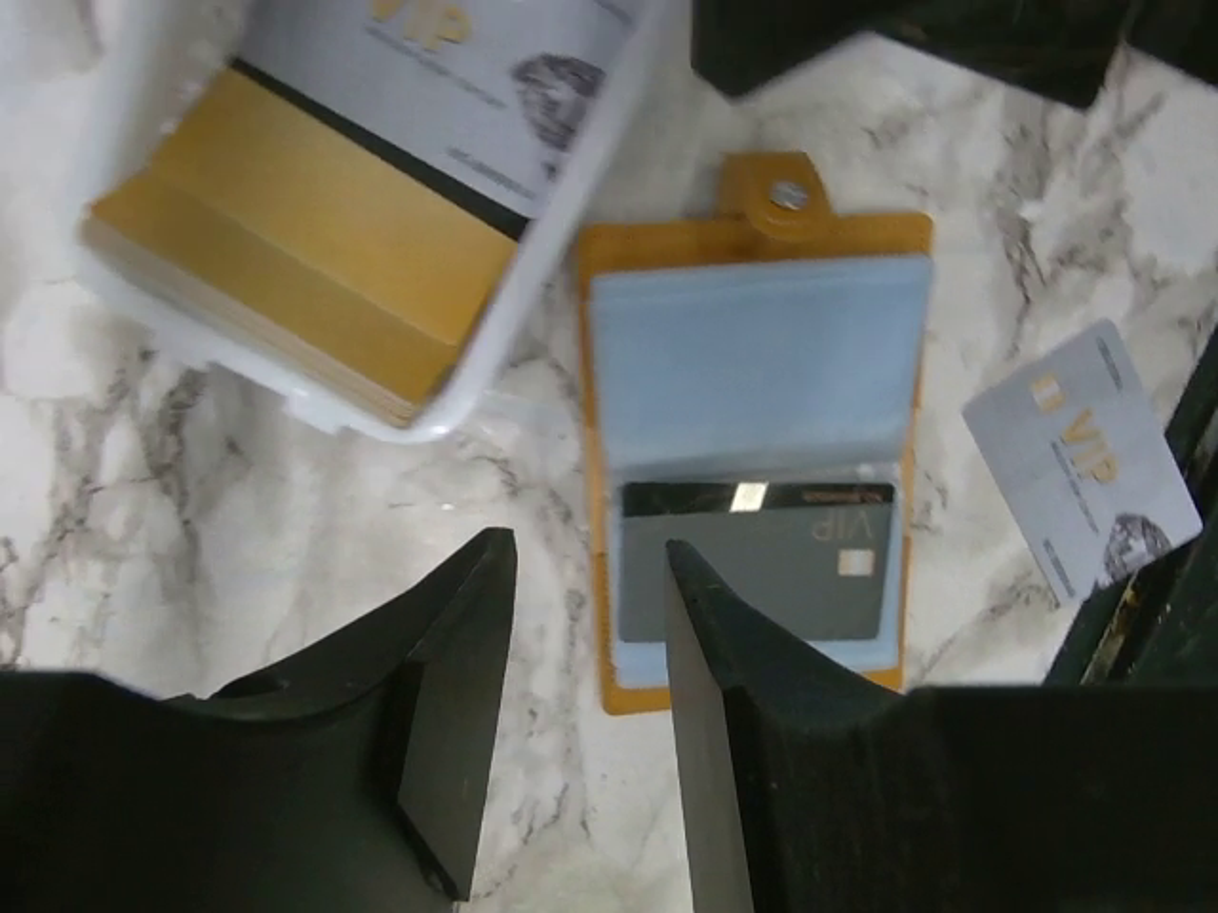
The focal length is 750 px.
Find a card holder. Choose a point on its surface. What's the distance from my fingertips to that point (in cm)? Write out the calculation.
Where the fingertips would meet: pixel (582, 559), depth ≈ 14.9 cm
Card holder: pixel (750, 337), depth ≈ 21.1 cm
Ahead = object depth - fingertip depth = 21.1 - 14.9 = 6.2 cm
Right of the fingertips ≈ 4.5 cm
Down from the fingertips ≈ -5.5 cm
Distance = √(ahead² + right² + down²) = √(6.2² + 4.5² + (-5.5)²) = 9.4 cm
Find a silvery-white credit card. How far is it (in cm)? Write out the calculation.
Pixel: (1068, 432)
Edge pixels: (1006, 503), (1159, 426)
Span in the image = √((1159 - 1006)² + (503 - 426)²) = 171 px
True span ≈ 5.5 cm
Depth = focal length × true span / span in the image = 750 × 5.5 / 171 = 24.1 cm
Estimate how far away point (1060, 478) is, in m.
0.245
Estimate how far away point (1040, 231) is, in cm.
22.4
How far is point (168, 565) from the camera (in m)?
0.237
